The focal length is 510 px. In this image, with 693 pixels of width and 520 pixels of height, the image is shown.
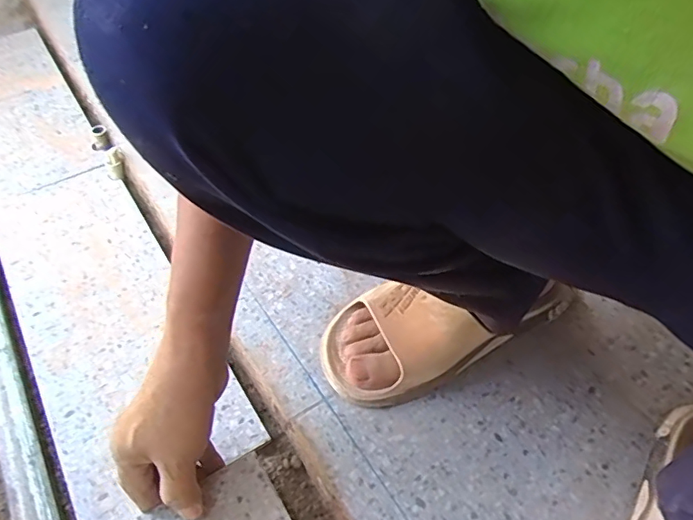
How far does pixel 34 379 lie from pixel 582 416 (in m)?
0.556

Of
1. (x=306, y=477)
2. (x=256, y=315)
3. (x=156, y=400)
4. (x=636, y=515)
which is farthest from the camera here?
(x=256, y=315)

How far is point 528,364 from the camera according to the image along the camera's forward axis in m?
0.517

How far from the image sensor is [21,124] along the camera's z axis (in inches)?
30.97

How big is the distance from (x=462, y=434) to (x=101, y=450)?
33.8 cm

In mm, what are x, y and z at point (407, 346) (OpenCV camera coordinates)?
(57, 82, 482)

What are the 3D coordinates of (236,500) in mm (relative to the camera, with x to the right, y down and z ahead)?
(-92, 200, 418)

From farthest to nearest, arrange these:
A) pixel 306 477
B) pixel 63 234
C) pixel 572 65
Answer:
pixel 63 234, pixel 306 477, pixel 572 65

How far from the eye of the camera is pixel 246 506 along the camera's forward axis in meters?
0.415

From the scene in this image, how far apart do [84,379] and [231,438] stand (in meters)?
0.172

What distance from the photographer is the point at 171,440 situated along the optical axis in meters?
0.343

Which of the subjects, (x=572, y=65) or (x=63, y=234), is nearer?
(x=572, y=65)

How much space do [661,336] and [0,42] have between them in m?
1.176

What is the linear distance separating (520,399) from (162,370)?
33.3 cm

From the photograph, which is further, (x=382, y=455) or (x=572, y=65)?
(x=382, y=455)

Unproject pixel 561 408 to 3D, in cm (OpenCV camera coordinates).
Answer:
(20.2, 14.1, 49.1)

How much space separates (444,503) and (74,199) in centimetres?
60.1

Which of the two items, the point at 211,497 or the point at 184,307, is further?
the point at 211,497

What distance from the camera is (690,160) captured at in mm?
179

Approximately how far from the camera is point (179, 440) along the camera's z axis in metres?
0.345

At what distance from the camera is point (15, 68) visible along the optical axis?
88.6 cm

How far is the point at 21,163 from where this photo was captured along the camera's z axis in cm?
72.1

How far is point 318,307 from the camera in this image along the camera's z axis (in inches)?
21.81
